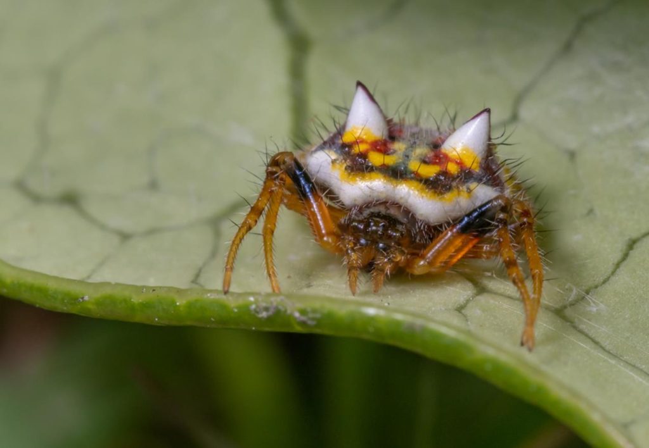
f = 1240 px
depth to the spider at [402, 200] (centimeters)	4.6
